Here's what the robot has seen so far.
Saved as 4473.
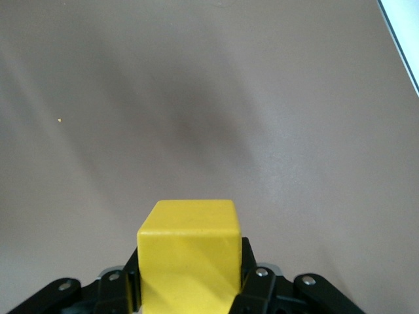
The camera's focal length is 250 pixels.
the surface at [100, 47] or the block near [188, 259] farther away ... surface at [100, 47]
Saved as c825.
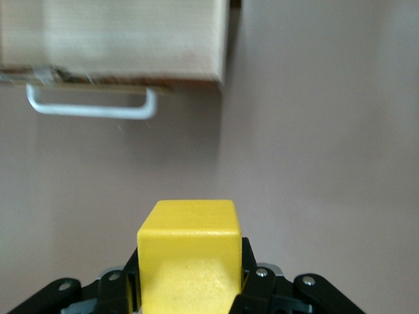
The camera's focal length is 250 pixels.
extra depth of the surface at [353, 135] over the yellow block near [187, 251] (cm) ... 28.5
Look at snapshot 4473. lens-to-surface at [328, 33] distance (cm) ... 34.1
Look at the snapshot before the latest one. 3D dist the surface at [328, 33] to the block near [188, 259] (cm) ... 35.2
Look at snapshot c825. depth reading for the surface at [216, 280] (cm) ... 12.7
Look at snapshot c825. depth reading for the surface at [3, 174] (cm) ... 48.7
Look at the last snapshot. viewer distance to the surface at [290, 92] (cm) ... 41.7
